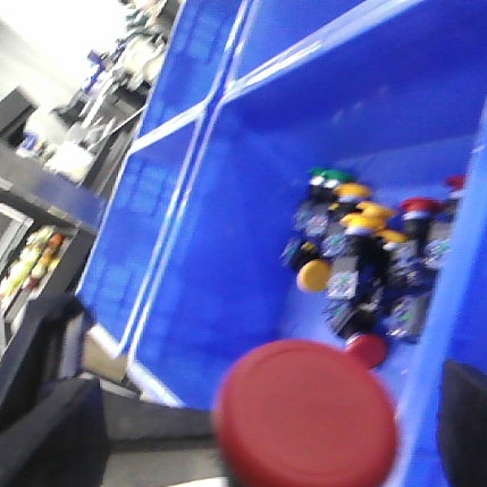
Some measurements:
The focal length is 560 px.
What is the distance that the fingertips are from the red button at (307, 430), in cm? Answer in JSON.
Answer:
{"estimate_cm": 1.4}
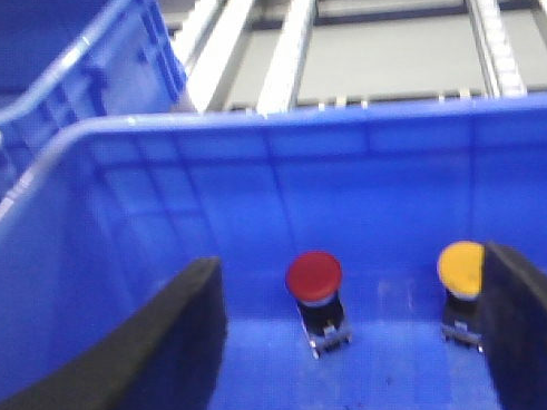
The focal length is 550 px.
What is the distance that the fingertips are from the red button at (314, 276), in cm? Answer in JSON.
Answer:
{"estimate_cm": 26.2}
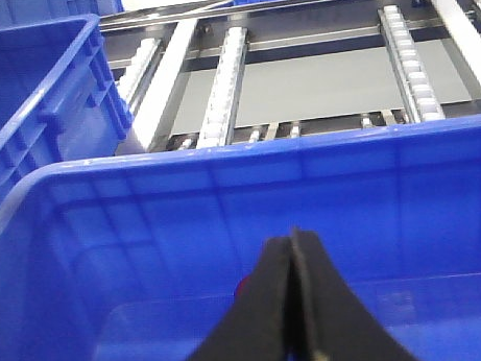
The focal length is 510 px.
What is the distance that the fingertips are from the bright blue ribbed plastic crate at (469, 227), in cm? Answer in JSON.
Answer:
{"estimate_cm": 33.9}
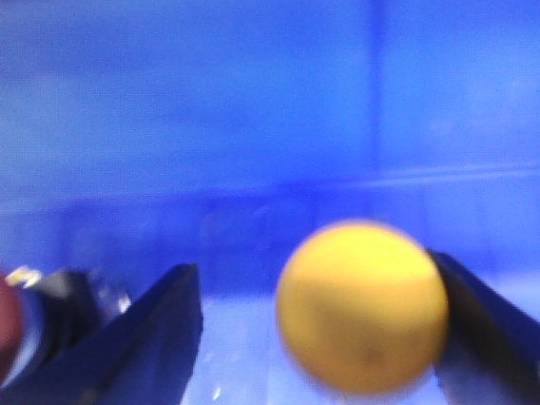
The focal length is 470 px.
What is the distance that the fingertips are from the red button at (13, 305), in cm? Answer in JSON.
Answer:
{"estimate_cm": 7.7}
